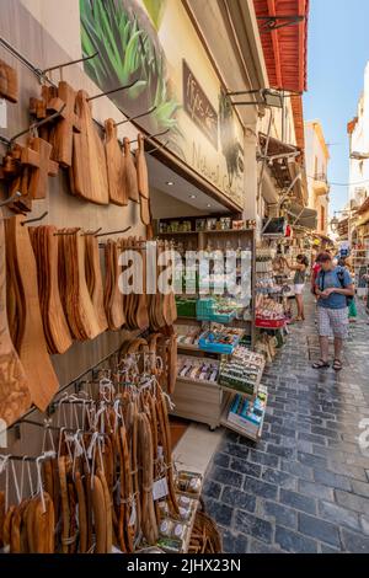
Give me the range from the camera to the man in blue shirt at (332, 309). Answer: Estimated at 172.2 inches.
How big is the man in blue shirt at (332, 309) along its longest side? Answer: I'd guess 57.2 inches.
